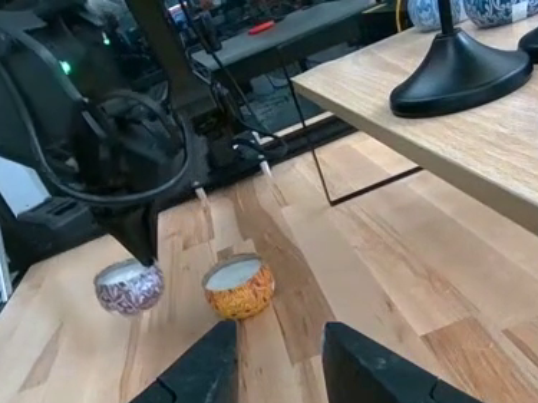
> gripper has to go left to reach the patterned candle bowl at (x=128, y=281)?
a) No
b) Yes
b) Yes
